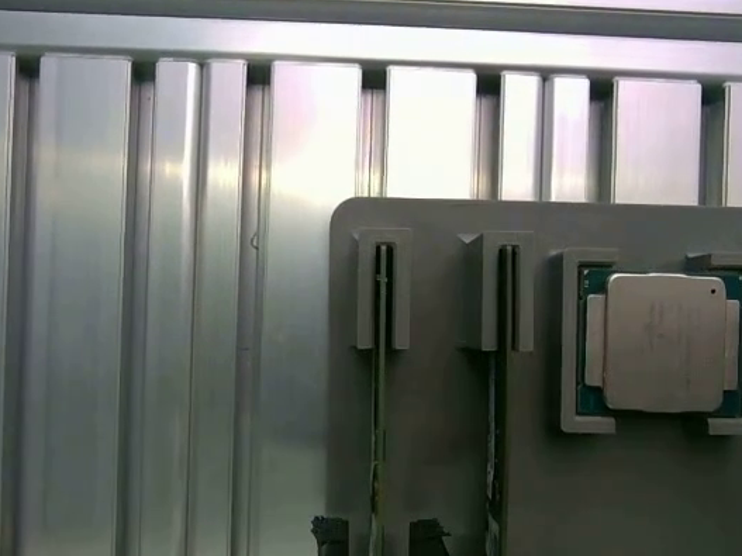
**How far is the square silver processor at (x=665, y=337) from me, looking through this camera?
A) 110 millimetres
B) 71 millimetres
C) 46 millimetres
D) 171 millimetres**
D

**Does the square silver processor at (x=665, y=337) stretch wider than 86 millimetres?
A) Yes
B) No**
B

